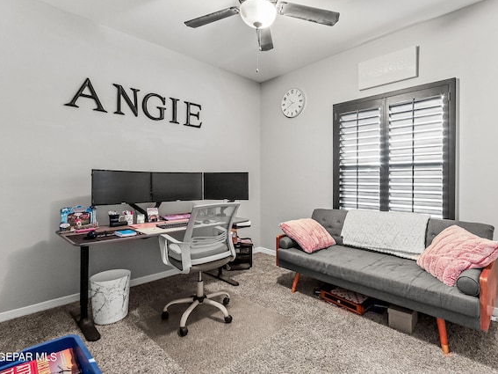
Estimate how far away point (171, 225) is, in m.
2.887
